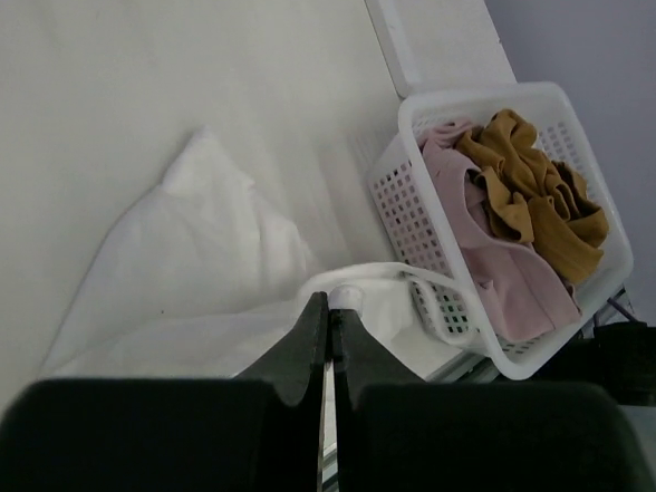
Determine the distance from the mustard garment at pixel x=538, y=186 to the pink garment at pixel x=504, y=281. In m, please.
0.109 meters
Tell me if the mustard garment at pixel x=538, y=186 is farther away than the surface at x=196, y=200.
Yes
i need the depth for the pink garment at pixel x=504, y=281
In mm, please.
374 millimeters
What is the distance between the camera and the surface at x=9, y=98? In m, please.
0.295 meters
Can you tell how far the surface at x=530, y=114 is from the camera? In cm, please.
56.9 centimeters
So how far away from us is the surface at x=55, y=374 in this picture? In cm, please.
27.0 centimeters
